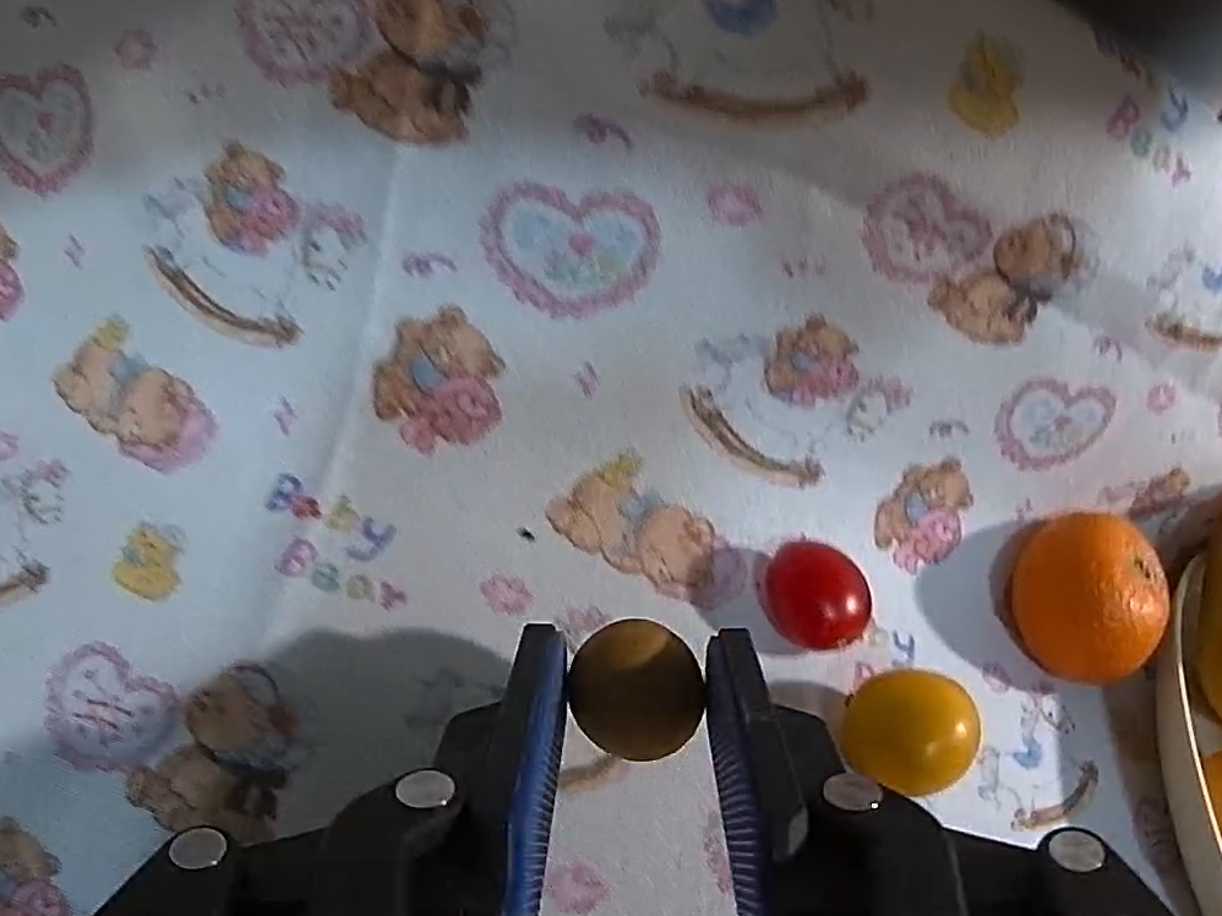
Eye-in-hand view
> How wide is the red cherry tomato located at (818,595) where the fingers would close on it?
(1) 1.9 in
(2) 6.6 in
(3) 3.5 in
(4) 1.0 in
4
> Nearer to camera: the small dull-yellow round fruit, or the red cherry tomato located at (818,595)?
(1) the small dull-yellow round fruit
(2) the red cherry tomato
1
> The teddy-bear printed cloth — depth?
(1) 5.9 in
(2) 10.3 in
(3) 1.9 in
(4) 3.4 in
1
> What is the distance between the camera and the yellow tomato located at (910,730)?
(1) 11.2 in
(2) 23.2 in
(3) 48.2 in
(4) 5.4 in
4
